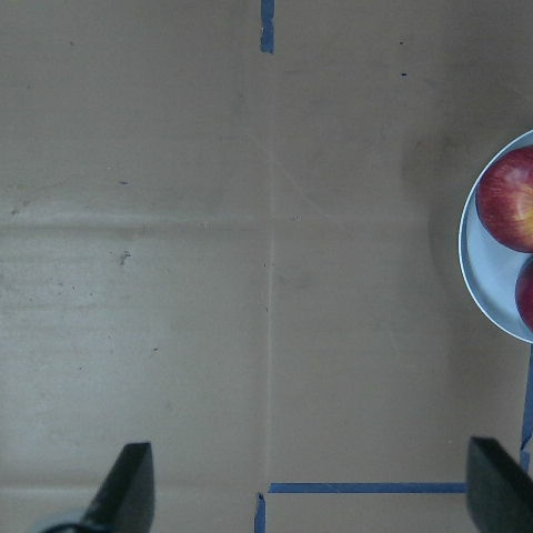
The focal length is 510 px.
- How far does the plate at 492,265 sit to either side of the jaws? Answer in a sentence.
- In the left-right direction, the plate is displaced from the claw by 17.0 cm to the right.
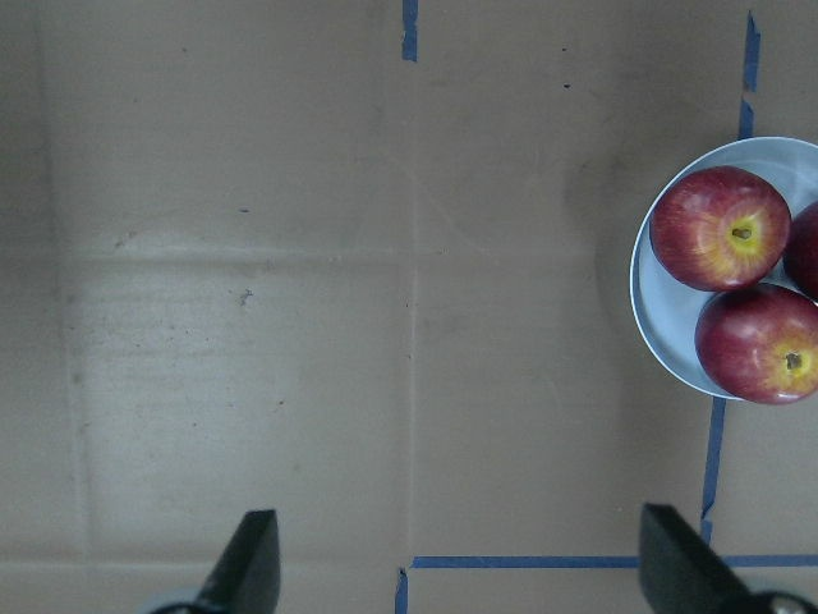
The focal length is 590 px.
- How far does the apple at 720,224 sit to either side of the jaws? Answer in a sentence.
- In the left-right direction, the apple at 720,224 is displaced from the claw by 17.1 cm to the right.
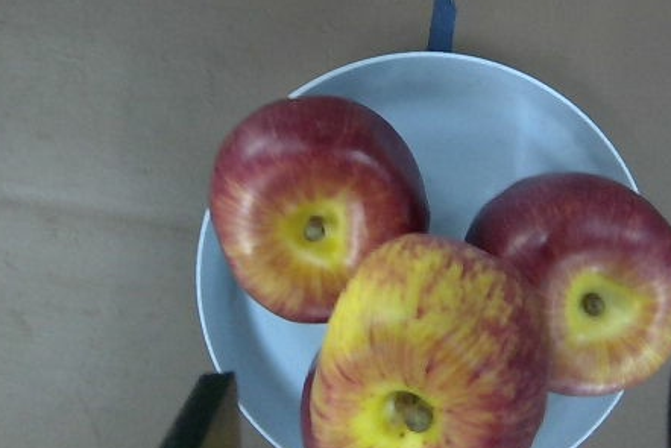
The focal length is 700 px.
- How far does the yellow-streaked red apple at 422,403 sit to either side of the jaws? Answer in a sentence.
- In the left-right direction, the yellow-streaked red apple at 422,403 is displaced from the claw by 0.6 cm to the left.
